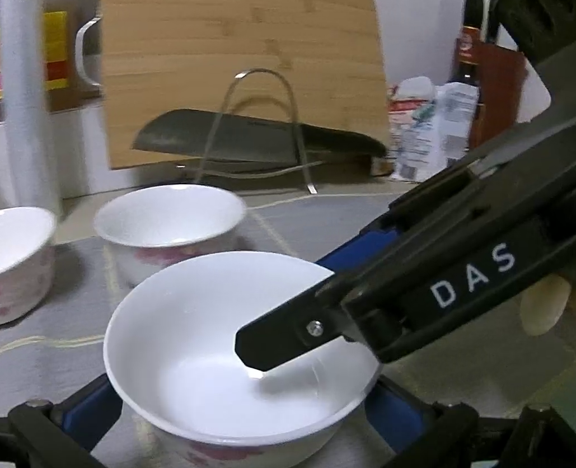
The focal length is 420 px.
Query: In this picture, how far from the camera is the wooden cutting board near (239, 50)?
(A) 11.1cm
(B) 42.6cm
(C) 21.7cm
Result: (B) 42.6cm
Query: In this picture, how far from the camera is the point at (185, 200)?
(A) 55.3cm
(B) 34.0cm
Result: (B) 34.0cm
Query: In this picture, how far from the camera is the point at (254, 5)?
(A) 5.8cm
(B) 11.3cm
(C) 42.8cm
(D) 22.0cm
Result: (C) 42.8cm
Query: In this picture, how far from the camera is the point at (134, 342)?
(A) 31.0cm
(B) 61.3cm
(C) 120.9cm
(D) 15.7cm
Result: (D) 15.7cm
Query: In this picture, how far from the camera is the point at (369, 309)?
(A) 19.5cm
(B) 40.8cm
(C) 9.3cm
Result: (C) 9.3cm
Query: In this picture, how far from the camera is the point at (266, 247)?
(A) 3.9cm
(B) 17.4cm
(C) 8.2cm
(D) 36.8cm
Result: (D) 36.8cm
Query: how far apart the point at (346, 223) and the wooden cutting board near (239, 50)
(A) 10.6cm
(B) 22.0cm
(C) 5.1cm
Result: (B) 22.0cm
